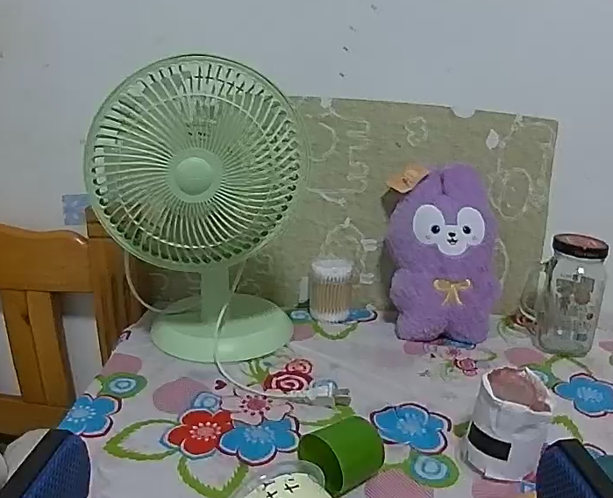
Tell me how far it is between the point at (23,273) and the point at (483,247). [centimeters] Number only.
63.0

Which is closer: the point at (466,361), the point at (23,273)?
point at (466,361)

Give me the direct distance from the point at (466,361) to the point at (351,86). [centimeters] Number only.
37.4

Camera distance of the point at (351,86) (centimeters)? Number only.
67.9

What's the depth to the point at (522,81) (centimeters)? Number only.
67.1

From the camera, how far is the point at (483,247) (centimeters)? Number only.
64.7

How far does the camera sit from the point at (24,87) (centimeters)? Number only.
67.1

